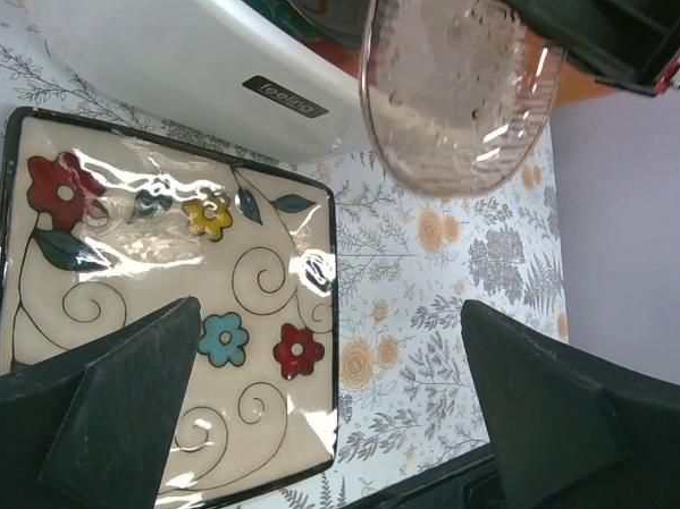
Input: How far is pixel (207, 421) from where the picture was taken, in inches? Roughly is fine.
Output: The depth is 10in.
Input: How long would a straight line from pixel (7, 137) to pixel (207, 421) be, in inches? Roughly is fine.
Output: My estimate is 7in.
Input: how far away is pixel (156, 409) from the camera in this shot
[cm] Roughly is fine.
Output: It's about 11cm away.
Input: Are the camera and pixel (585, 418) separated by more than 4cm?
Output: Yes.
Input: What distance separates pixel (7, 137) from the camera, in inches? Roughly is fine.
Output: Approximately 8in.
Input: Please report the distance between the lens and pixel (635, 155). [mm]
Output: Estimated at 701mm.
